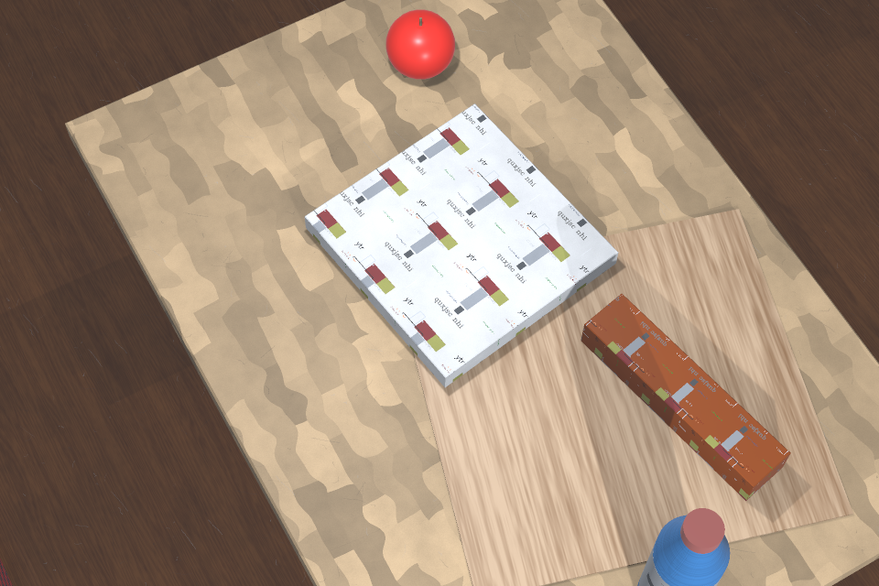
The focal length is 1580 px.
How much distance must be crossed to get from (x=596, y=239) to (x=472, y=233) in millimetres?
111

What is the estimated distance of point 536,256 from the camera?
1393mm

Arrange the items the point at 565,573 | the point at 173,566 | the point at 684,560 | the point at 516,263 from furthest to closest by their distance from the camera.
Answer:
the point at 173,566, the point at 516,263, the point at 565,573, the point at 684,560

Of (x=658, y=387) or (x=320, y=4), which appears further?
(x=320, y=4)

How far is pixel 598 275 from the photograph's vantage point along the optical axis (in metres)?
1.407

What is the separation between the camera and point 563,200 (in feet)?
4.659

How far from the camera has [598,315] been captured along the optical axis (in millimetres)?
1354

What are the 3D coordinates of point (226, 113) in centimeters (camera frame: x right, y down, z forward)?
(-20.0, -16.9, 148.7)

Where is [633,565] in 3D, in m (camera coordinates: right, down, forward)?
(0.158, 0.222, 1.290)

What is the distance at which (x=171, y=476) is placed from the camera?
203.6 centimetres

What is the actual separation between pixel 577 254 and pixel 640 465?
19.7 centimetres

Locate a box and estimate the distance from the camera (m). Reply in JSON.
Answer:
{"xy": [461, 243], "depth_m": 1.399}

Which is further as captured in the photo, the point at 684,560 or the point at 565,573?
the point at 565,573

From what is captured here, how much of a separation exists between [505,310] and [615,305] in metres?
0.095

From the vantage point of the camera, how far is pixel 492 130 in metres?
1.454

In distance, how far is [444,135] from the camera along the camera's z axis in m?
1.450

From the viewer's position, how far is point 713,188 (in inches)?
57.36

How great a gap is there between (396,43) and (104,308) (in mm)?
836
